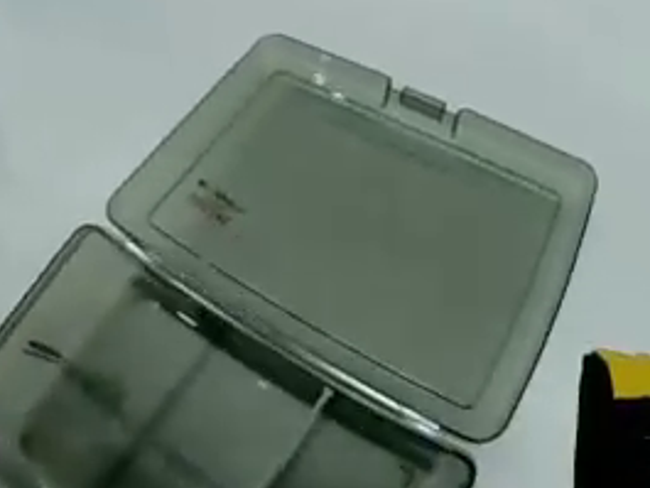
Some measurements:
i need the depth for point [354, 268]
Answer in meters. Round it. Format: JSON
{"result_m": 0.19}
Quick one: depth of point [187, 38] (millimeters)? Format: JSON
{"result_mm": 270}
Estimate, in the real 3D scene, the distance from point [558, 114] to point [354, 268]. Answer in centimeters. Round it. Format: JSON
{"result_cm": 14}
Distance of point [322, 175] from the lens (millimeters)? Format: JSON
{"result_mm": 203}
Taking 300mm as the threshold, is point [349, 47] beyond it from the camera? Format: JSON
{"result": false}
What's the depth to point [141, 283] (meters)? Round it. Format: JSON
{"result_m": 0.22}
